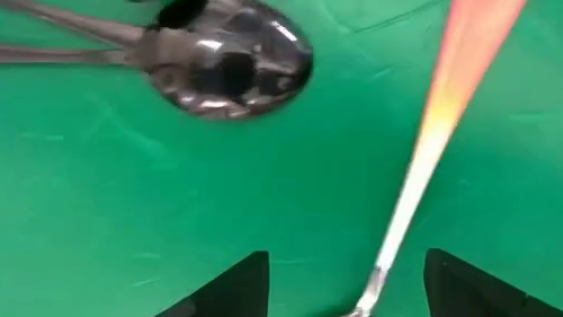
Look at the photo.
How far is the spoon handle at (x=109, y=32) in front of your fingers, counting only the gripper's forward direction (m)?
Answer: 0.046 meters
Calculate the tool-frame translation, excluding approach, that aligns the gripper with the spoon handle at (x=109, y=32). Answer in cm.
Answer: Left: 8.2 centimeters and up: 6.8 centimeters
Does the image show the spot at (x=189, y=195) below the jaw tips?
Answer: No
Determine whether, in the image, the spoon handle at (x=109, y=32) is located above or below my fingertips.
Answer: Above
